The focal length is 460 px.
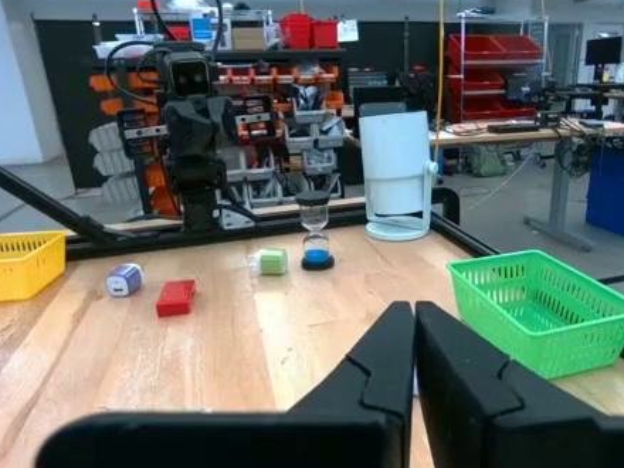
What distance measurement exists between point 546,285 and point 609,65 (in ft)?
15.30

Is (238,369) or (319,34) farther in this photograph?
(319,34)

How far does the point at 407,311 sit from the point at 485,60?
4091mm

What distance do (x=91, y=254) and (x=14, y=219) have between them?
3294 mm

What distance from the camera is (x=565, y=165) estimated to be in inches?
102.68

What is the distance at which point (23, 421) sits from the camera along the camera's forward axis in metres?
0.38

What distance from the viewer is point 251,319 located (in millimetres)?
508

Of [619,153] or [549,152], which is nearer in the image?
[619,153]

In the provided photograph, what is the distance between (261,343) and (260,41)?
2.05 m

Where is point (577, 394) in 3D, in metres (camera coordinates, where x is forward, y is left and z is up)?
(0.336, -0.209, -0.127)

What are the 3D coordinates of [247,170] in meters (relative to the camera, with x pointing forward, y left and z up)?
(2.326, 0.309, 0.311)

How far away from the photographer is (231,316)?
1.705ft

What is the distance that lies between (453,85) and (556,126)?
1.17 metres

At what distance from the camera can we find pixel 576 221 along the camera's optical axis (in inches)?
117.25

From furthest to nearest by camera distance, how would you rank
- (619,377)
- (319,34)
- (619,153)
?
(619,153)
(319,34)
(619,377)

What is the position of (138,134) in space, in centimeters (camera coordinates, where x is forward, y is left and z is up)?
(55.8, 19.8, 11.5)

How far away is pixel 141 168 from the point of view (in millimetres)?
2638

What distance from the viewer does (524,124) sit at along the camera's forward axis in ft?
8.28

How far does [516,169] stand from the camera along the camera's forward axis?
13.306 feet

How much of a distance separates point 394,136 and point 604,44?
14.396 feet

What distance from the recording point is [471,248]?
2.056 ft

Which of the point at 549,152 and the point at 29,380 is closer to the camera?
the point at 29,380

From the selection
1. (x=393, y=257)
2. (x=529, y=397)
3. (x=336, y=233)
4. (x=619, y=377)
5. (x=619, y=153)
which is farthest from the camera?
(x=619, y=153)
